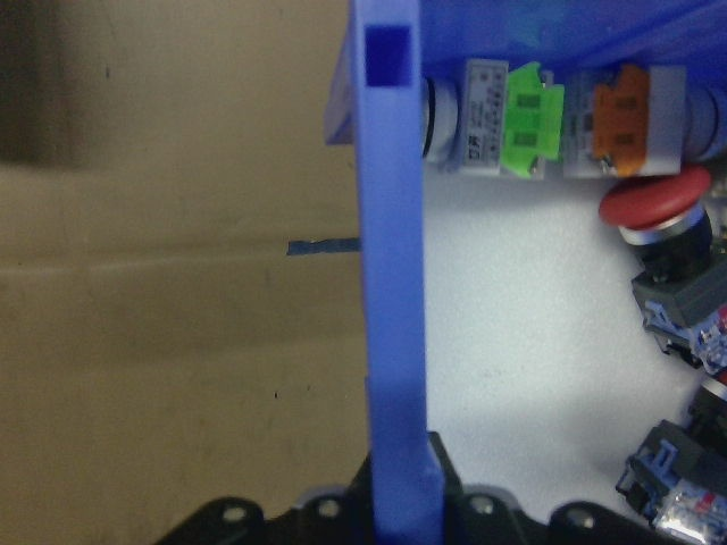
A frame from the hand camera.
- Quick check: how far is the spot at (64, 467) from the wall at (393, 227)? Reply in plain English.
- I'd say 0.375 m.
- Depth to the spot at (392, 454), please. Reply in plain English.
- The depth is 0.105 m.
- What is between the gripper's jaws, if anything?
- The side wall of a blue plastic bin
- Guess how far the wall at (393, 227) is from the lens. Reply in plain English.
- Roughly 0.096 m.
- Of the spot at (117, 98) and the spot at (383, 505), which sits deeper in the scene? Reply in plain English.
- The spot at (117, 98), it's more distant.
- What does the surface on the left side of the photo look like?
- Plain brown, like cardboard
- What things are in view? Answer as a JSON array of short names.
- ["blue plastic bin", "red mushroom push-button", "switch part with green piece", "switch part with orange piece", "dark grey and blue switch parts", "strip of dark blue tape", "brown surface", "black gripper"]
